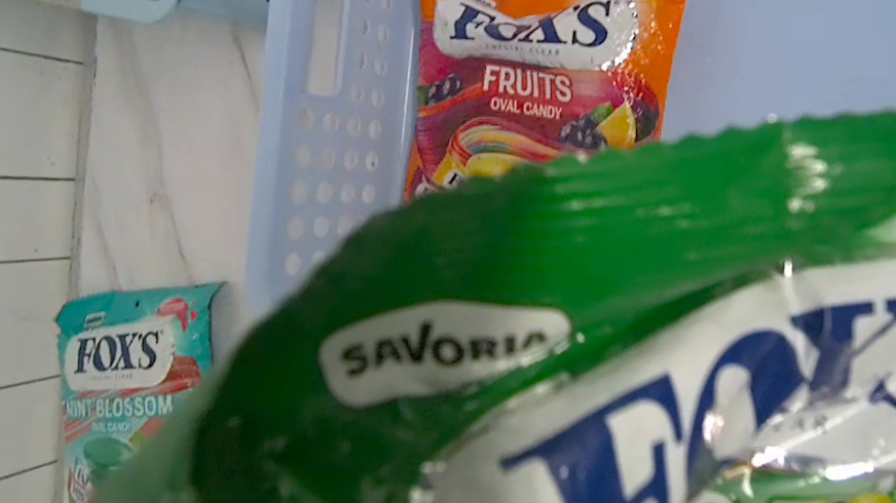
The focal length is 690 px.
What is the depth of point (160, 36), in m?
0.418
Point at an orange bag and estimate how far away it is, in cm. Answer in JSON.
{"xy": [545, 49], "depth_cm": 28.0}
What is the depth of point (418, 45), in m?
0.344
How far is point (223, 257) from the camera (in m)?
0.397
